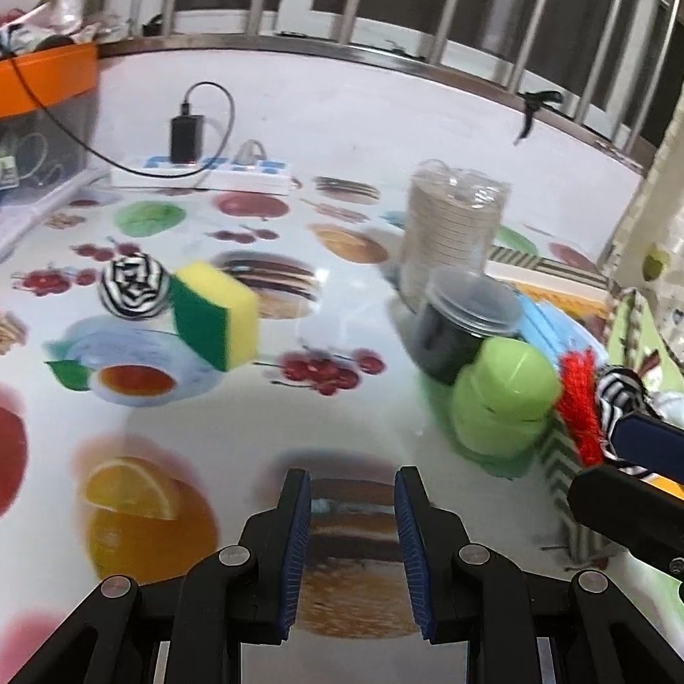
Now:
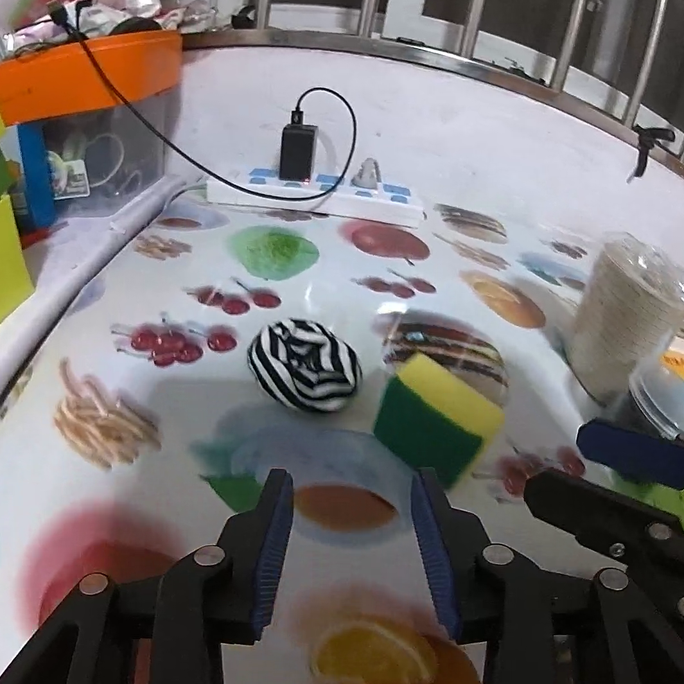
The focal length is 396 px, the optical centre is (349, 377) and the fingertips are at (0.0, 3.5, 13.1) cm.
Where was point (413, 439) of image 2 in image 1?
[193, 329]
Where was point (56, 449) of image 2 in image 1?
out of view
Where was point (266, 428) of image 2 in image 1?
[99, 330]
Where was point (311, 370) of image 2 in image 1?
[137, 288]
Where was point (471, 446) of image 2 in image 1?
[220, 321]
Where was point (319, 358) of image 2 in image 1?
[138, 275]
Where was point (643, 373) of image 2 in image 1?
[442, 275]
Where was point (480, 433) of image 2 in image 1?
[225, 307]
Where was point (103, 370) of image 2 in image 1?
[0, 301]
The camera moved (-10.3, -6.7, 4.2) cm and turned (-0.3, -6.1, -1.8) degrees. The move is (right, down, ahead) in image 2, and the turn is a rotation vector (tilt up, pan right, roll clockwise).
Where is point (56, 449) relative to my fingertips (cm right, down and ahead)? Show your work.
Match in image 1: out of view, so can't triangulate
Estimated depth ≈ 16.5 cm
Right of the camera ≈ -15.5 cm
Down from the camera ≈ 3.8 cm
Offset = (right, down, depth) − fingertips = (-15.5, 3.8, 16.5) − (0.0, 3.5, 13.1) = (-15.5, 0.3, 3.4) cm
Would the fingertips close on that exact spot? no
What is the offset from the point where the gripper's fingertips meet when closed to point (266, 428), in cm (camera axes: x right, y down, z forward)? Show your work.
Match in image 1: (99, 330)
Lens distortion: too large to triangulate
Estimated depth ≈ 21.1 cm
Right of the camera = (x − centre x) × depth / focal length = (266 − 349) × 21.1 / 396 = -4.4 cm
Down from the camera = (y − centre y) × depth / focal length = (428 − 377) × 21.1 / 396 = 2.7 cm
Offset = (right, down, depth) − fingertips = (-4.4, 2.7, 21.1) − (0.0, 3.5, 13.1) = (-4.4, -0.8, 8.0) cm
Would the fingertips close on that exact spot? no
